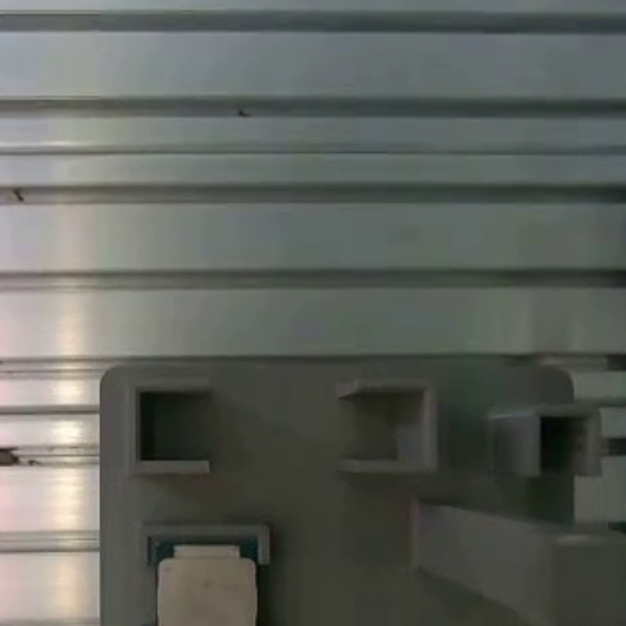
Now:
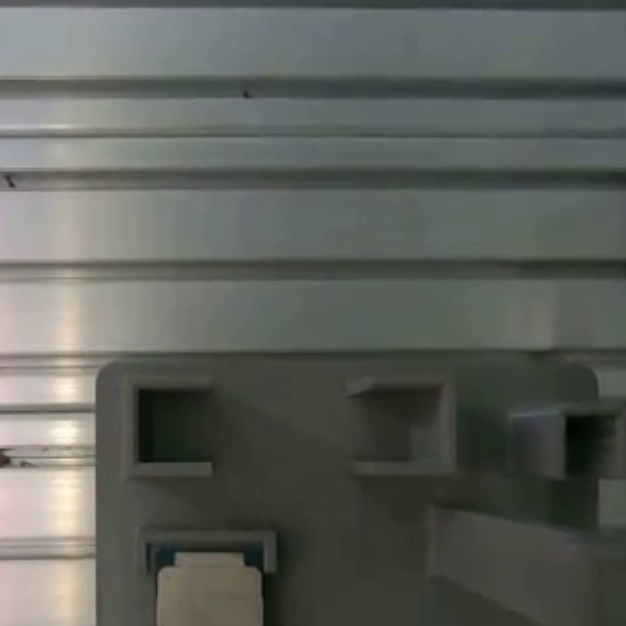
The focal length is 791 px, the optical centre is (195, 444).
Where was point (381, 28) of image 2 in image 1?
[369, 51]
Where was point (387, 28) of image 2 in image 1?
[375, 51]
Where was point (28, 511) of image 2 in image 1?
[36, 507]
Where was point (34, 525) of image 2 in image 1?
[41, 520]
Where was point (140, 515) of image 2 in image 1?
[141, 510]
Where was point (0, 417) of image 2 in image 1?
[9, 418]
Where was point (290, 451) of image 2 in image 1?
[283, 450]
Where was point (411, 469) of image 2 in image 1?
[396, 467]
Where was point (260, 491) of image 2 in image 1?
[254, 488]
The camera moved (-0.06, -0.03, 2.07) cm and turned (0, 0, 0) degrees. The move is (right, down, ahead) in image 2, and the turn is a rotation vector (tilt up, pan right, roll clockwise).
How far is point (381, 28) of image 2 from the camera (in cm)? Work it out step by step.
Match in image 1: (369, 51)
Lens distortion: small
Corrected for the turn = (369, 51) rotated by (0, 0, 0) degrees = (369, 51)
Disparity in y = 51 - 28 = 23 px
Pixels from centre = 51 - 444 = -393 px
Depth = (focal length * move down - pixels from centre * move ahead) / disparity = (791 * (-0.03) - (-393) * 2.07) / 23 = (-23.73 - (-813.51)) / 23 = 789.78 / 23 = 34.3 cm
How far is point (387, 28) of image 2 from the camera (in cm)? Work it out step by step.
Match in image 1: (375, 51)
Lens distortion: small
Corrected for the turn = (375, 51) rotated by (0, 0, 0) degrees = (375, 51)
Disparity in y = 51 - 28 = 23 px
Pixels from centre = 51 - 444 = -393 px
Depth = (focal length * move down - pixels from centre * move ahead) / disparity = (791 * (-0.03) - (-393) * 2.07) / 23 = (-23.73 - (-813.51)) / 23 = 789.78 / 23 = 34.3 cm
